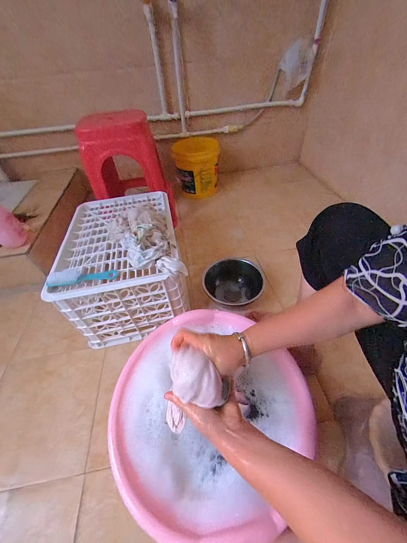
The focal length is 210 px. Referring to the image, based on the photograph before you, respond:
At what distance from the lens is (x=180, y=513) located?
0.32m

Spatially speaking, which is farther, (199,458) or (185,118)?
(185,118)

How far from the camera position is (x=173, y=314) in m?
0.63

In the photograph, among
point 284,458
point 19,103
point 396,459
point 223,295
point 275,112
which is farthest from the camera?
point 275,112

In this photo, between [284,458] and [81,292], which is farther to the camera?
[81,292]

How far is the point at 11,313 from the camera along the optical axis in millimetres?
791

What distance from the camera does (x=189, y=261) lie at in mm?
927

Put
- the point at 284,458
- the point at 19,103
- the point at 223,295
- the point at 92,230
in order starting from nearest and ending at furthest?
the point at 284,458 < the point at 92,230 < the point at 223,295 < the point at 19,103

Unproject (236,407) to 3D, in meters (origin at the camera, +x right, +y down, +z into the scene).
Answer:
(0.052, 0.214, 0.325)

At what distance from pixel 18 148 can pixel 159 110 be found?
849 millimetres

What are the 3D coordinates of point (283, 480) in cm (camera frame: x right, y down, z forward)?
(9.1, 23.8, 23.6)

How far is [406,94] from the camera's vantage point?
728 mm

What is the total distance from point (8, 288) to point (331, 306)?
1.13 m

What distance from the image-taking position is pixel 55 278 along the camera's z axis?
1.638 feet

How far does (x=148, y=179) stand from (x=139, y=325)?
98.8cm

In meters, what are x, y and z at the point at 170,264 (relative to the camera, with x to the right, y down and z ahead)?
(-0.083, -0.017, 0.516)

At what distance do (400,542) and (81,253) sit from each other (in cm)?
73.9

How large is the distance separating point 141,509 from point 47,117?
5.501 ft

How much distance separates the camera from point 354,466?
0.41m

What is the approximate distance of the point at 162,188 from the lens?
1.33 metres

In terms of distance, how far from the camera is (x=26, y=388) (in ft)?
1.99

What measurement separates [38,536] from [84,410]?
0.21 meters

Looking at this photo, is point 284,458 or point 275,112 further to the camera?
point 275,112
